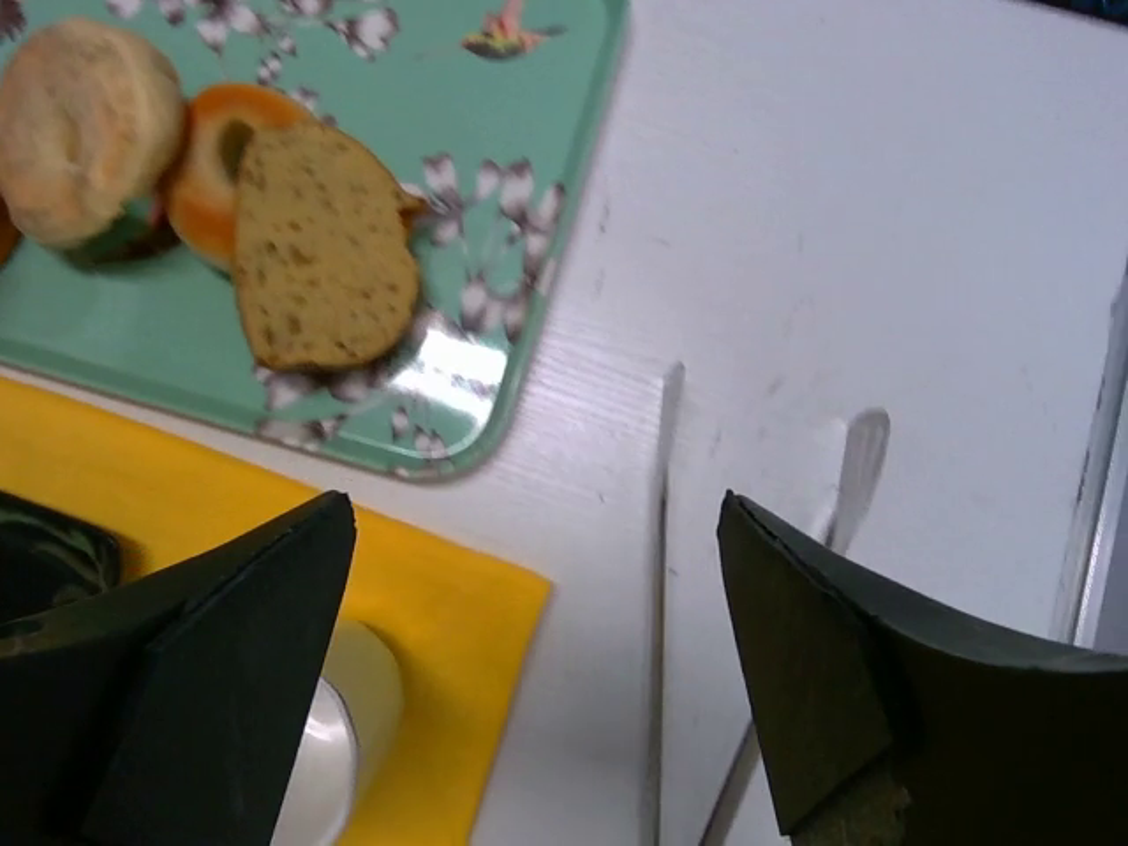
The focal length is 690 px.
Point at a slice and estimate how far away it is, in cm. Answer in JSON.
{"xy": [326, 272], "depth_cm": 32.0}
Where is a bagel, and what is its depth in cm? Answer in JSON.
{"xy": [92, 104], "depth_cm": 30.7}
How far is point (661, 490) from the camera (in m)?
0.354
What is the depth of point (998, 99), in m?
0.381
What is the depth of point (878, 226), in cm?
37.2
